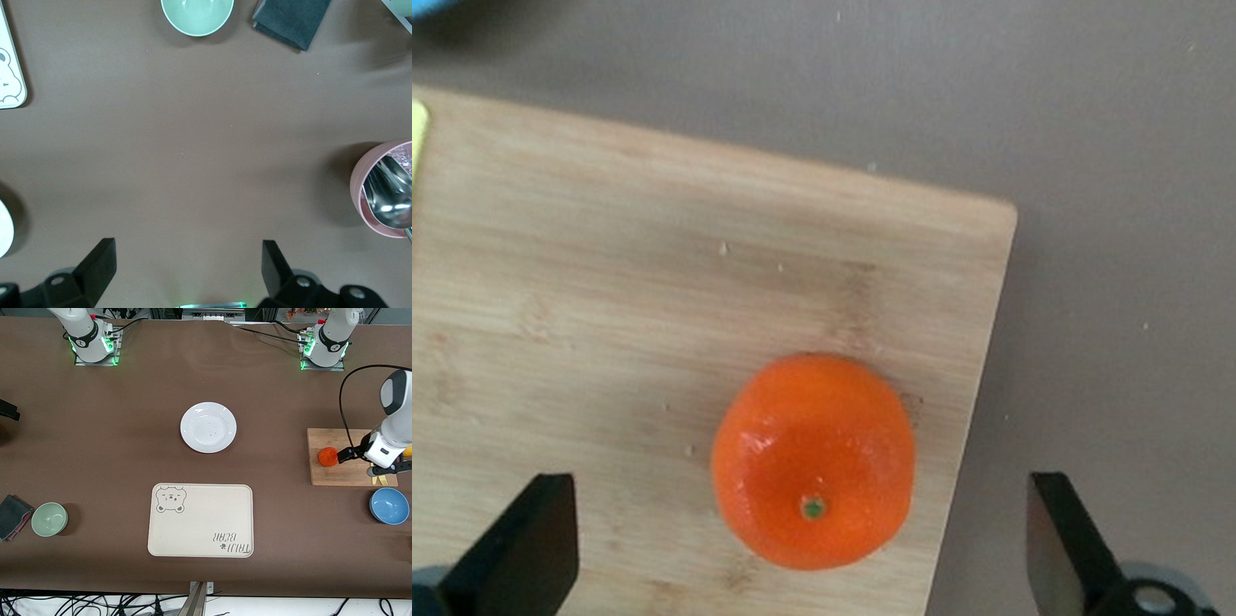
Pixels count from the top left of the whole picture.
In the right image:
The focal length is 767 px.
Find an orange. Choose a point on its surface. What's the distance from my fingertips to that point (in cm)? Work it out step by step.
Where the fingertips would meet: pixel (803, 488), depth ≈ 16.4 cm
Orange: pixel (813, 459), depth ≈ 25.6 cm
Forward = object depth − fingertip depth = 25.6 − 16.4 = 9.2 cm
Right of the fingertips ≈ -0.3 cm
Down from the fingertips ≈ 2.5 cm
Total distance = √(forward² + right² + down²) = √(9.2² + (-0.3)² + 2.5²) = 9.5 cm
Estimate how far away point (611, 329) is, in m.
0.304
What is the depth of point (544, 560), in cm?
13.4
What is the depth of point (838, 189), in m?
0.300
